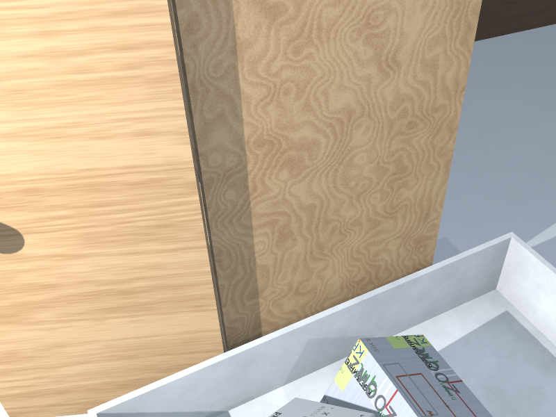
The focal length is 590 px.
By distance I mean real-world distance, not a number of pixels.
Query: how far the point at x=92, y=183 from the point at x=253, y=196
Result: 104mm
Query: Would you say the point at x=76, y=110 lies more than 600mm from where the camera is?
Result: No
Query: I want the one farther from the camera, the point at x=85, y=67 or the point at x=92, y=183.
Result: The point at x=92, y=183
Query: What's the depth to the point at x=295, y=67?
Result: 351mm
